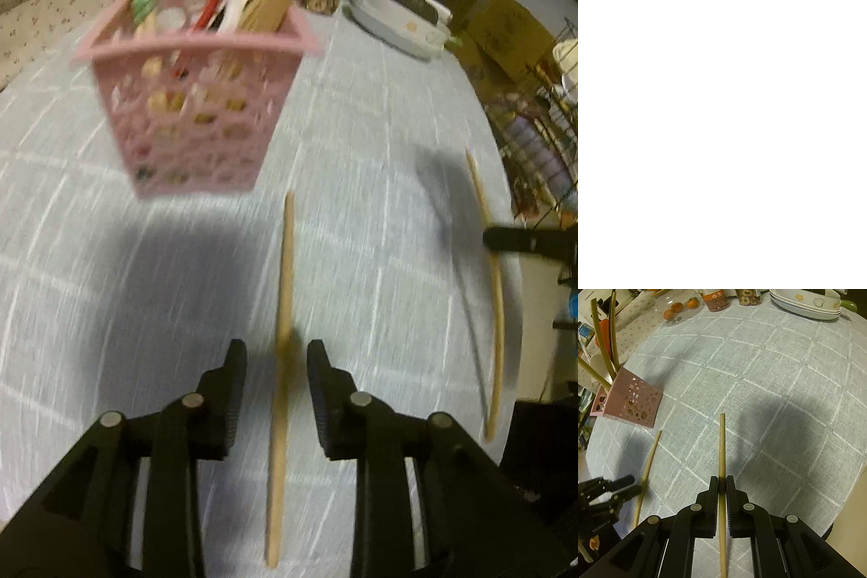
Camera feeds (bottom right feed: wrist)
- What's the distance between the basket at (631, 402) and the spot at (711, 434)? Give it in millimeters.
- 127 mm or so.
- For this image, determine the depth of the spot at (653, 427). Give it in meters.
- 0.219 m from the camera.
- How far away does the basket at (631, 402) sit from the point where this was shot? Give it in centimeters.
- 16.9 cm from the camera.
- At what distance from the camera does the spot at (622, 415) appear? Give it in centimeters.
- Close to 15.9 cm.
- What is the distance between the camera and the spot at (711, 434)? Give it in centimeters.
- Maybe 18.1 cm.
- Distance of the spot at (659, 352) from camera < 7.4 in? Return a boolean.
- False
